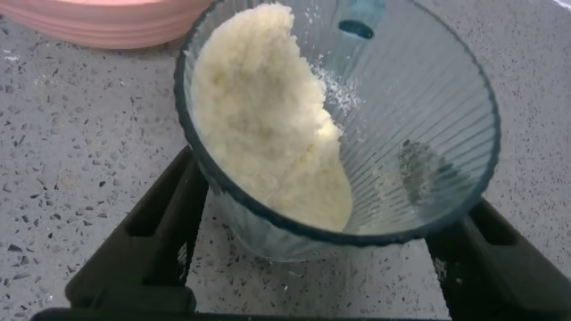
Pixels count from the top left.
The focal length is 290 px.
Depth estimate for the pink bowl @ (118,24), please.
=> 11.2 centimeters
